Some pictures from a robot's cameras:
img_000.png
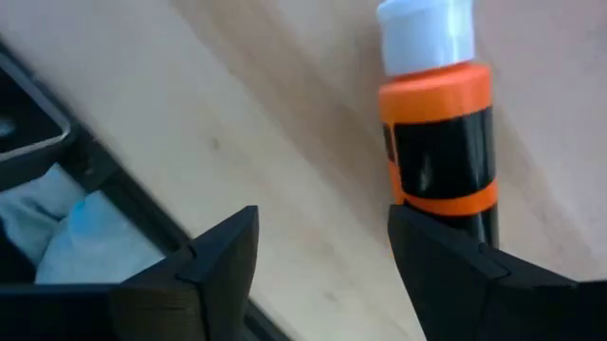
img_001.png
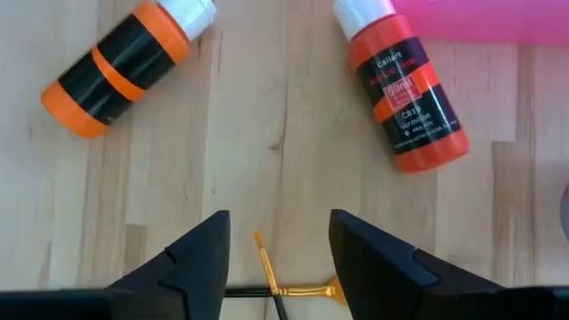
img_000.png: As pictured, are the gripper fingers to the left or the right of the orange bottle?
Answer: Left.
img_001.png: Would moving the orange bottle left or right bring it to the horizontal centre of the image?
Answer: Left.
